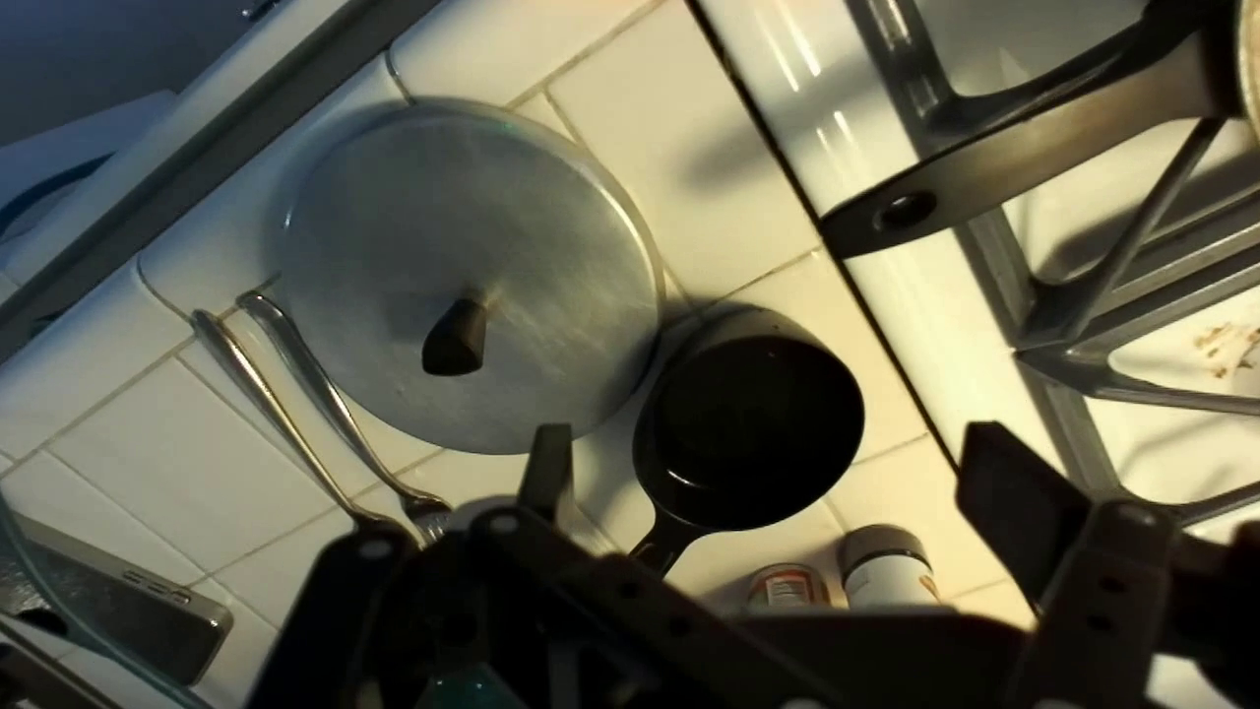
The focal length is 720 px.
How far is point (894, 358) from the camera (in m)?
0.334
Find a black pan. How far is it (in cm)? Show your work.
Position in the image: (754, 415)
Edges: (636, 472), (850, 374)
Size in pixels = √((850 − 636)² + (472 − 374)²) = 235 px
Real size ≈ 9.6 cm
Depth = focal length × real size / size in pixels = 720 × 9.6 / 235 = 29.4 cm
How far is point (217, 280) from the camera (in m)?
0.321
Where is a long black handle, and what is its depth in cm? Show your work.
Position in the image: (453, 353)
Edges: (428, 335), (484, 340)
Size in pixels = √((484 − 428)² + (340 − 335)²) = 56 px
Real size ≈ 2.0 cm
Depth = focal length × real size / size in pixels = 720 × 2.0 / 56 = 25.7 cm
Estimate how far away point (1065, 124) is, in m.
0.196
